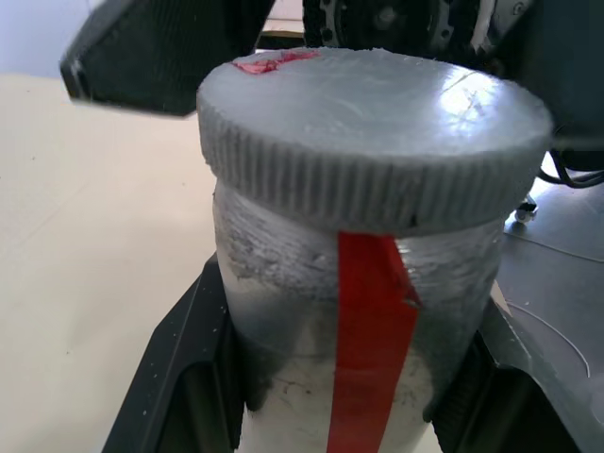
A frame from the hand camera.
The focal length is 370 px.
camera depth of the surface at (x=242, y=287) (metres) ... 0.058
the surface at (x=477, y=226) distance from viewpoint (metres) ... 0.055
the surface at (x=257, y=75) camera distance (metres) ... 0.060
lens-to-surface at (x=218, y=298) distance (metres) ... 0.067
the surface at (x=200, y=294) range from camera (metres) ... 0.068
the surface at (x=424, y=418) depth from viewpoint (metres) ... 0.067
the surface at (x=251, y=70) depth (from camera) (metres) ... 0.060
